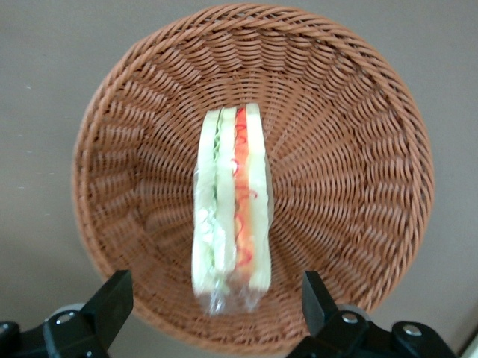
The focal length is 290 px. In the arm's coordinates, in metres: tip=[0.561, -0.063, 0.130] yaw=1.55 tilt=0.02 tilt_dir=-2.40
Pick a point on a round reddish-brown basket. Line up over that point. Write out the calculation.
Round reddish-brown basket: pixel (347, 143)
Where the gripper would land: (220, 269)
Offset right in the picture ~ 0.111 m
Offset up in the picture ~ 0.070 m
Picture right, in the arm's axes = (cos(yaw), sin(yaw)) = (cos(1.55), sin(1.55)) = (0.021, 1.000)
Picture up, in the arm's axes = (-sin(yaw), cos(yaw)) = (-1.000, 0.021)
Move = offset right * picture right + offset up * picture up = 0.111 * (0.021, 1.000) + 0.070 * (-1.000, 0.021) = (-0.068, 0.112) m
New position = tip + move = (0.561, -0.063) + (-0.068, 0.112) = (0.493, 0.049) m
Distance to move = sqrt((-0.068)**2 + 0.112**2) = 0.131 m
Lined up to begin with (within 0.02 m)? 0.131 >= 0.02, so no
